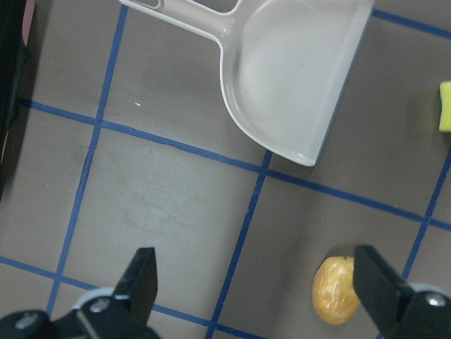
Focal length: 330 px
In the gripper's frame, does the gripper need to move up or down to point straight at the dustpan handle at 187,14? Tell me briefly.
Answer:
Move up.
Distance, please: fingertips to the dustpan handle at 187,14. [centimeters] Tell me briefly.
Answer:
The gap is 34 centimeters.
